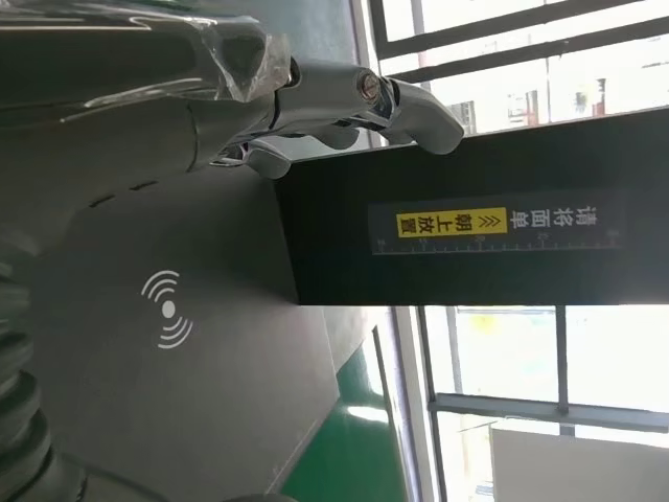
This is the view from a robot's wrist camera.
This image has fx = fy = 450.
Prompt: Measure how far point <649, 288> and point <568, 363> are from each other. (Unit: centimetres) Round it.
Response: ~303 cm.

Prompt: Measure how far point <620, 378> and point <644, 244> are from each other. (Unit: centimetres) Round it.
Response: ~307 cm.

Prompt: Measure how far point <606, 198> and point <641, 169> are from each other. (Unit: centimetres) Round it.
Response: ~3 cm.

